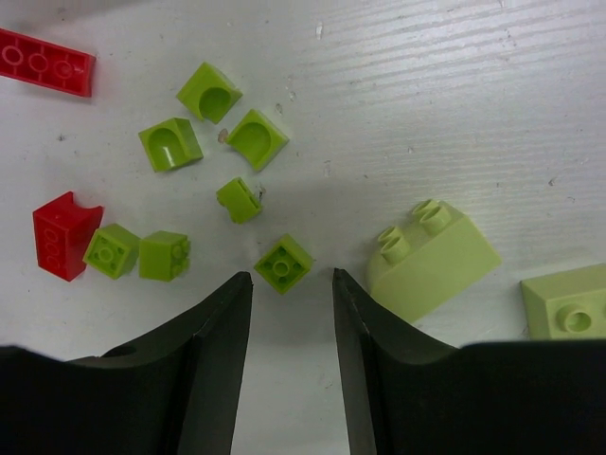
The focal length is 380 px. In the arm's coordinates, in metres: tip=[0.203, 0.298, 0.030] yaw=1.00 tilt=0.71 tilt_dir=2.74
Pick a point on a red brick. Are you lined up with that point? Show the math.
Red brick: pixel (64, 234)
Spot straight below the gripper: (291, 278)
Error right in the picture ≈ -0.088 m
Error up in the picture ≈ 0.019 m
Picture right, in the arm's axes = (cos(yaw), sin(yaw)) = (cos(1.00), sin(1.00)) = (0.540, 0.841)
Picture up, in the arm's axes = (-sin(yaw), cos(yaw)) = (-0.841, 0.540)
Move = error right × picture right + error up × picture up = -0.088 × (0.540, 0.841) + 0.019 × (-0.841, 0.540) = (-0.063, -0.064) m
Goal = tip + move = (0.203, 0.298) + (-0.063, -0.064) = (0.140, 0.234) m
Length of the move = √((-0.063)² + (-0.064)²) = 0.090 m
Lined up (within 0.02 m)? 0.090 ≥ 0.02, so no
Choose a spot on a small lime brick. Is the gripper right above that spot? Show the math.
Small lime brick: pixel (284, 263)
Spot straight below the gripper: (291, 278)
Error right in the picture ≈ -0.003 m
Error up in the picture ≈ 0.006 m
Picture right, in the arm's axes = (cos(yaw), sin(yaw)) = (cos(1.00), sin(1.00)) = (0.540, 0.841)
Picture up, in the arm's axes = (-sin(yaw), cos(yaw)) = (-0.841, 0.540)
Move = error right × picture right + error up × picture up = -0.003 × (0.540, 0.841) + 0.006 × (-0.841, 0.540) = (-0.007, 0.001) m
Goal = tip + move = (0.203, 0.298) + (-0.007, 0.001) = (0.196, 0.299) m
Length of the move = √((-0.007)² + 0.001²) = 0.007 m
Lined up (within 0.02 m)? 0.007 < 0.02, so yes
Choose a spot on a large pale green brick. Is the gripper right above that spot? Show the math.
Large pale green brick: pixel (431, 256)
Spot straight below the gripper: (291, 278)
Error right in the picture ≈ 0.049 m
Error up in the picture ≈ 0.016 m
Picture right, in the arm's axes = (cos(yaw), sin(yaw)) = (cos(1.00), sin(1.00)) = (0.540, 0.841)
Picture up, in the arm's axes = (-sin(yaw), cos(yaw)) = (-0.841, 0.540)
Move = error right × picture right + error up × picture up = 0.049 × (0.540, 0.841) + 0.016 × (-0.841, 0.540) = (0.013, 0.050) m
Goal = tip + move = (0.203, 0.298) + (0.013, 0.050) = (0.216, 0.348) m
Length of the move = √(0.013² + 0.050²) = 0.052 m
Lined up (within 0.02 m)? 0.052 ≥ 0.02, so no
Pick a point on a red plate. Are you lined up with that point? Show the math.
Red plate: pixel (47, 62)
Spot straight below the gripper: (291, 278)
Error right in the picture ≈ -0.087 m
Error up in the picture ≈ 0.083 m
Picture right, in the arm's axes = (cos(yaw), sin(yaw)) = (cos(1.00), sin(1.00)) = (0.540, 0.841)
Picture up, in the arm's axes = (-sin(yaw), cos(yaw)) = (-0.841, 0.540)
Move = error right × picture right + error up × picture up = -0.087 × (0.540, 0.841) + 0.083 × (-0.841, 0.540) = (-0.117, -0.028) m
Goal = tip + move = (0.203, 0.298) + (-0.117, -0.028) = (0.086, 0.270) m
Length of the move = √((-0.117)² + (-0.028)²) = 0.120 m
Lined up (within 0.02 m)? 0.120 ≥ 0.02, so no
